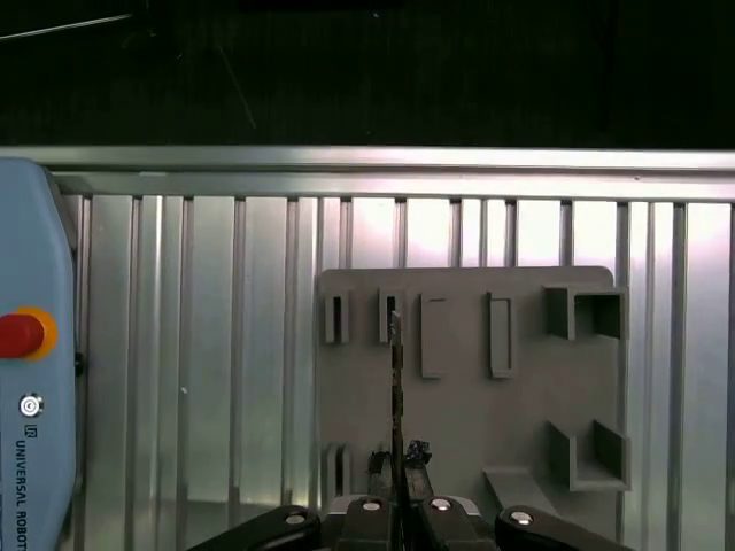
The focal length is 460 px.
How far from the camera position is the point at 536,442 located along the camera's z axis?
320 millimetres

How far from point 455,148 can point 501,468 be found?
0.23 meters

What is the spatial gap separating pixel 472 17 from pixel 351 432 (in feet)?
3.76

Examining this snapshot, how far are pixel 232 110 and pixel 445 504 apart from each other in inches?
47.49

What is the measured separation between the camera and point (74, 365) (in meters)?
0.32

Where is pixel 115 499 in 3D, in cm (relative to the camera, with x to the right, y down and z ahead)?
(-19.1, 16.6, 34.3)

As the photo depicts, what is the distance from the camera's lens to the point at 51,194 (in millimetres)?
315

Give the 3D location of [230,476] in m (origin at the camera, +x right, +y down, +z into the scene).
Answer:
(-0.101, 0.146, 0.338)

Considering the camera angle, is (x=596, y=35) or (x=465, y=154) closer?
(x=465, y=154)

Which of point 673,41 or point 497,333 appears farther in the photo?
point 673,41

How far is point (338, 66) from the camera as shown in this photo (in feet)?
3.75

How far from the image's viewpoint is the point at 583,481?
28.4 cm

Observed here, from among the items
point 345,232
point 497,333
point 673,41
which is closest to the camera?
point 497,333

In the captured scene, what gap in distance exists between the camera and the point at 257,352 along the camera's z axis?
33.5cm

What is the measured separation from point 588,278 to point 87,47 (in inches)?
53.54

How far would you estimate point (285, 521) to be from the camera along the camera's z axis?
106 millimetres

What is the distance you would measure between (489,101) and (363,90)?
1.034ft

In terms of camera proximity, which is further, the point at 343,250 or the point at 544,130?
the point at 544,130

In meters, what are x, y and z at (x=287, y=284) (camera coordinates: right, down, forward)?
(-0.057, 0.002, 0.335)

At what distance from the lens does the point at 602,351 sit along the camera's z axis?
319mm

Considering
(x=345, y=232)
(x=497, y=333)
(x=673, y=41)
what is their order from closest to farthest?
(x=497, y=333) → (x=345, y=232) → (x=673, y=41)

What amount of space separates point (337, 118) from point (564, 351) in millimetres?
964

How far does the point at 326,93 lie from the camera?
3.748ft
